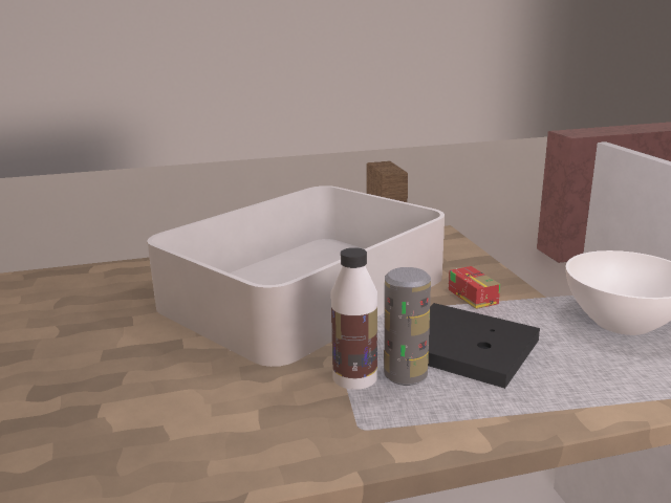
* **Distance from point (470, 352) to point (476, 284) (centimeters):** 17.6
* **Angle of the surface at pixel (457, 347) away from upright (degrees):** 90
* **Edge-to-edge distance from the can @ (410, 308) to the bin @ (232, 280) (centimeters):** 9.9
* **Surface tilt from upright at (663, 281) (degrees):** 26
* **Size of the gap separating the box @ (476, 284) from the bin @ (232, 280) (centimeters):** 2.7
